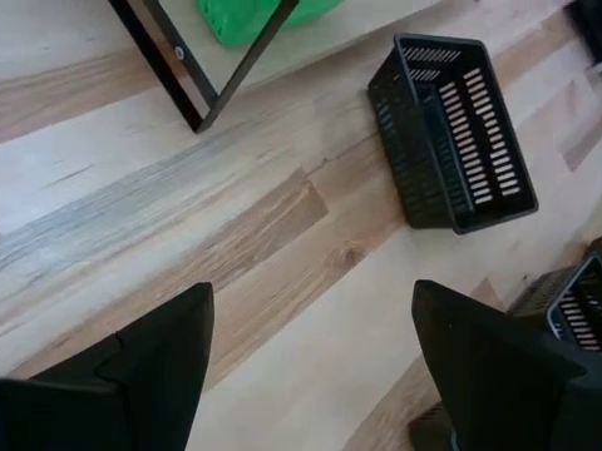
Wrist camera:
**Compared to the green basket at (x=231, y=23), is the black slotted plastic basket at (x=571, y=306) down or up on screen?
1: down
2: up**
1: down

**Is the black slotted plastic basket at (x=571, y=306) to the right of the green basket at (x=231, y=23) or to the left of it, in the image?
1: right
2: left**
1: right

**Would getting the black slotted plastic basket at (x=571, y=306) to the green basket at (x=231, y=23) involve moving it closer to the camera or farther from the camera?
1: closer
2: farther**
1: closer

